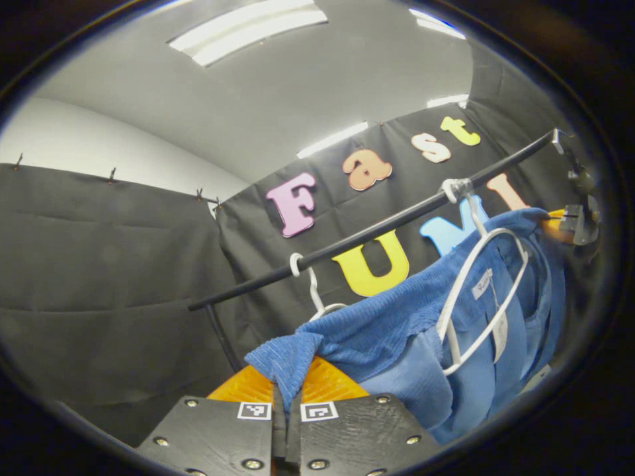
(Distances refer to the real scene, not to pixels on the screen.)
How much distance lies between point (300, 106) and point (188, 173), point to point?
1.34m

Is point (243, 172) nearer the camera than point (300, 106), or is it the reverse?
Point (300, 106)

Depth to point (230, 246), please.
1.08m

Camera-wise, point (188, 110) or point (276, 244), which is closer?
Point (276, 244)

